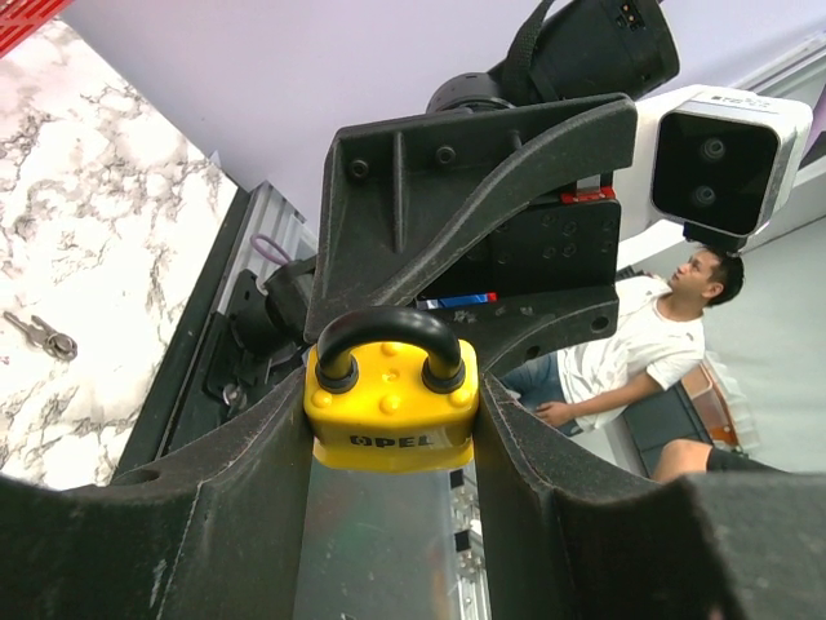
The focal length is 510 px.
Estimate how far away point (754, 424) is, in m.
2.28
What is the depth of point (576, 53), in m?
0.22
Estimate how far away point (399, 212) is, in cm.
15.2
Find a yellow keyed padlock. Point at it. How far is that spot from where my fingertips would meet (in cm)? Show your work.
Where the fingertips would meet: pixel (394, 380), depth ≈ 14.9 cm
Yellow keyed padlock: pixel (391, 384), depth ≈ 12.3 cm
Forward = object depth - fingertip depth = 12.3 - 14.9 = -2.6 cm
Right of the fingertips ≈ 0.0 cm
Down from the fingertips ≈ -0.2 cm
Total distance = √(forward² + right² + down²) = √((-2.6)² + 0.0² + (-0.2)²) = 2.6 cm
